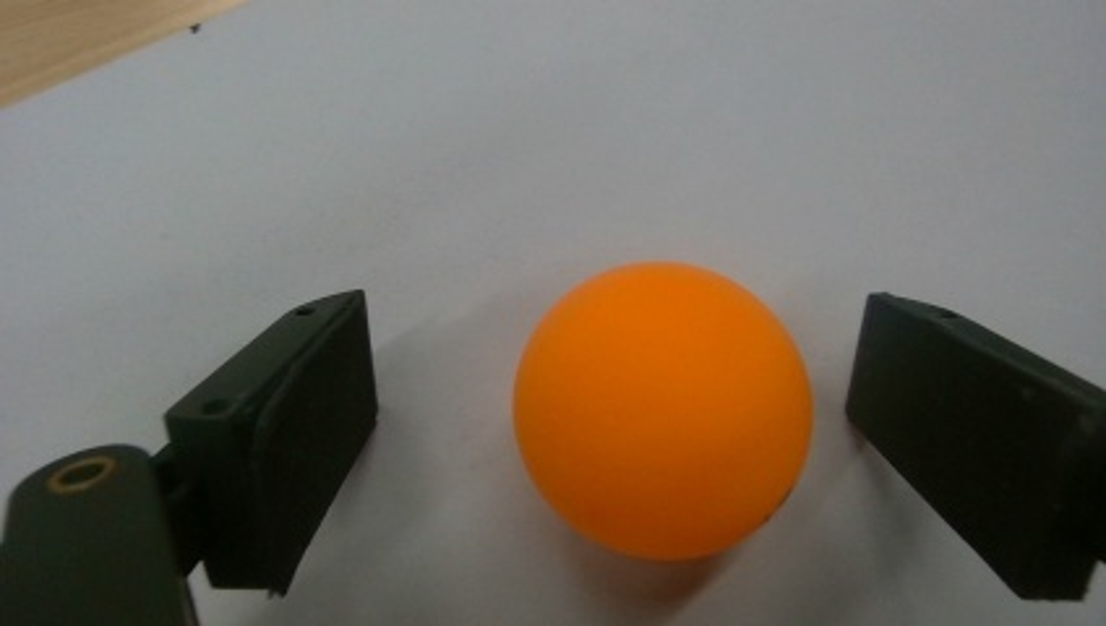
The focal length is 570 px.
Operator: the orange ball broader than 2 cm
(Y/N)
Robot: Y.
